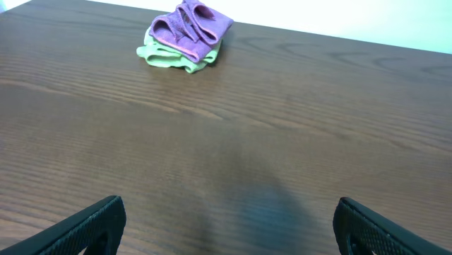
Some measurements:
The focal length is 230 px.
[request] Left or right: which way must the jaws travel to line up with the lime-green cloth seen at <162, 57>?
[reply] Left.
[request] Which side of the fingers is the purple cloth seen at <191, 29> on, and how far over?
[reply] 0.058 metres left.
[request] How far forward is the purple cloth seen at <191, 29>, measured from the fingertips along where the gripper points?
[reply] ~0.323 metres.
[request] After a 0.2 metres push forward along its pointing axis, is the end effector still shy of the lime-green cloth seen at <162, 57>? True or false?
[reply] True.
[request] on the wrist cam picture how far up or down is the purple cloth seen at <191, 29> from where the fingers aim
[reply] 0.052 metres up.
